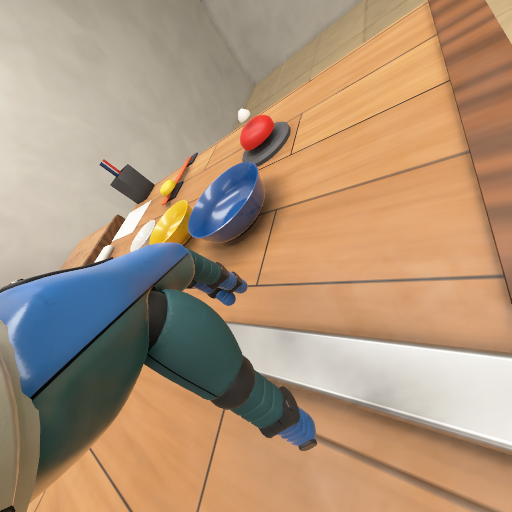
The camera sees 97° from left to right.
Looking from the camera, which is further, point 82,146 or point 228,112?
point 228,112

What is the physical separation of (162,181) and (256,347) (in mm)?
933

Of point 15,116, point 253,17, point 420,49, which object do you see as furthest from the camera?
point 253,17

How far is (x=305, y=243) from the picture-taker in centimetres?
27.9

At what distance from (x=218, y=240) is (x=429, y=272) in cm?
26.3

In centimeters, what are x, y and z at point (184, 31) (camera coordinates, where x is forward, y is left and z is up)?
(286.5, 91.8, 288.1)

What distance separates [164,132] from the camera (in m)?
2.479

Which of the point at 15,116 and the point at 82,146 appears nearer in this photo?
the point at 15,116

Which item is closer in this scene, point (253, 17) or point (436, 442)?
point (436, 442)

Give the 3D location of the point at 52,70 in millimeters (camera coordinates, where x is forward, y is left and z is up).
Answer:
(1778, 1620, 1477)

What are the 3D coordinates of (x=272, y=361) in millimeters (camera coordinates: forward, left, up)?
(210, -15, -99)

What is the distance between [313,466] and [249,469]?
60 millimetres

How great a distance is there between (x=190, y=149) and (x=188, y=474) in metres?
3.016

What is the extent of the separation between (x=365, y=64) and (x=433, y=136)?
10.81 inches

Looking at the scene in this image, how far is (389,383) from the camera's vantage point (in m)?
0.150

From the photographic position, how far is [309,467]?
0.165m

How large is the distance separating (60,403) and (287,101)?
25.90 inches

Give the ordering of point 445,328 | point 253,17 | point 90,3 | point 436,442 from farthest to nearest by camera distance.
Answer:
point 253,17 > point 90,3 > point 445,328 > point 436,442

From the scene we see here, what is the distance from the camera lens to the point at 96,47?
2.045 metres

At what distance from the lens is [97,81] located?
2.019 meters

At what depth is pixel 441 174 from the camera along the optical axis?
0.216 metres

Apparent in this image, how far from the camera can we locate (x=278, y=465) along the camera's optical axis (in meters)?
0.178

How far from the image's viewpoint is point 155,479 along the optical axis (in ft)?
0.791
